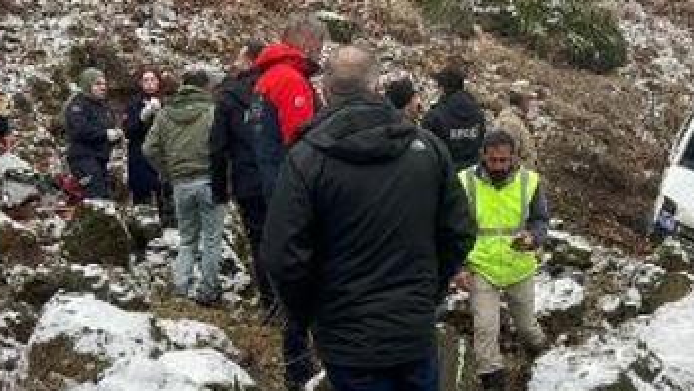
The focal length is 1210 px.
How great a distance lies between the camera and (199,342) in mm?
7241

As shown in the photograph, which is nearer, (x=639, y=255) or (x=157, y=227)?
(x=157, y=227)

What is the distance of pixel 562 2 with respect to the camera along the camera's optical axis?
2172 cm

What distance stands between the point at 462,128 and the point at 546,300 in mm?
1518

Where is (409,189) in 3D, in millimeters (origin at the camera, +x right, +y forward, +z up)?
(222, 4290, 20)

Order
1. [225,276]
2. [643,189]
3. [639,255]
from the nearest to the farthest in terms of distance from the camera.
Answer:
[225,276], [639,255], [643,189]

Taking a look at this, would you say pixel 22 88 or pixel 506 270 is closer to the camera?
pixel 506 270

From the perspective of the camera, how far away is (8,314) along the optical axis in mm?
7322

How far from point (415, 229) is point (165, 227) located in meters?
6.65

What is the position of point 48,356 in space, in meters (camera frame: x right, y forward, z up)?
(-1.62, 6.56, -0.87)

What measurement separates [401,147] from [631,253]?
9.98 metres

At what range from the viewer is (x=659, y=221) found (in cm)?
1377

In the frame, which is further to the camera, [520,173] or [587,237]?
[587,237]

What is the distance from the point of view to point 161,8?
17234 millimetres

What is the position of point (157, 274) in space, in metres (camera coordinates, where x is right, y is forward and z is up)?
(-1.50, 9.59, -0.63)

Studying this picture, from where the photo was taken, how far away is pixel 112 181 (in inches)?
494

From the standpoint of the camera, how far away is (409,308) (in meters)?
4.23

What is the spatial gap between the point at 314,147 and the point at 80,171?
24.5ft

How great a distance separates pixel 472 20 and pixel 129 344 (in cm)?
1481

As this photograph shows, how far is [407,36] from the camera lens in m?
19.1

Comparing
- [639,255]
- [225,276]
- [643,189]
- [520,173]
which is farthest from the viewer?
[643,189]

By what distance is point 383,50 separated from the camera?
18377 millimetres

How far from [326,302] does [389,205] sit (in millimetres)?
422
